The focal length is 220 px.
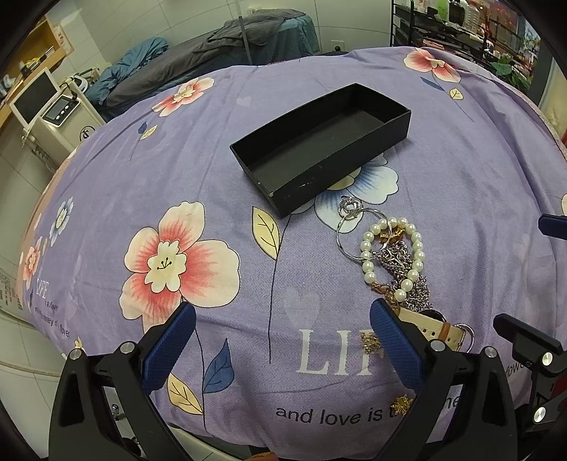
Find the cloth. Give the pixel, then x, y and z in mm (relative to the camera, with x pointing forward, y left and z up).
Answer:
[177, 170], at (277, 152, 98)

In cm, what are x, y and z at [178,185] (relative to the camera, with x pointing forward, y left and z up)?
(26.1, 14.1, 7.1)

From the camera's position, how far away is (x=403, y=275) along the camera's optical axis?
15.4 cm

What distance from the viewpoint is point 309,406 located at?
0.424 ft

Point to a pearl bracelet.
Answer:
(411, 245)

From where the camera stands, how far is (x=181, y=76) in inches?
30.19

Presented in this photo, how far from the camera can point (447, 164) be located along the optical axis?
0.189m

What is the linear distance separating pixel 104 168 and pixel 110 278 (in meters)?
0.304

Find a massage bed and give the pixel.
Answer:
[227, 46]

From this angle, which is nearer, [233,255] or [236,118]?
[233,255]

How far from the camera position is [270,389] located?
0.140m

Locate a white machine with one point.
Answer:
[57,117]

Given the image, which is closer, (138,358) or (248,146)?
(138,358)

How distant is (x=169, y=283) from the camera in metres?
0.197

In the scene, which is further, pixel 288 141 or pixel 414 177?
pixel 288 141

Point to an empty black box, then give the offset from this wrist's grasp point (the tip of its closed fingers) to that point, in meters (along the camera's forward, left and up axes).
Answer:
(321, 142), offset (0.116, -0.047, 0.154)

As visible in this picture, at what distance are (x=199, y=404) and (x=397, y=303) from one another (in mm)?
192

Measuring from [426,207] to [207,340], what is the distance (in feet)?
0.781

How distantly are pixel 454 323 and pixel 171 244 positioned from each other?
28.9 centimetres

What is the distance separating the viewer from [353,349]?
0.473ft

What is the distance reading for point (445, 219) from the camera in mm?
166

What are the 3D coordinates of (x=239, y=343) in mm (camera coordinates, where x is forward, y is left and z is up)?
(159, 36, -85)
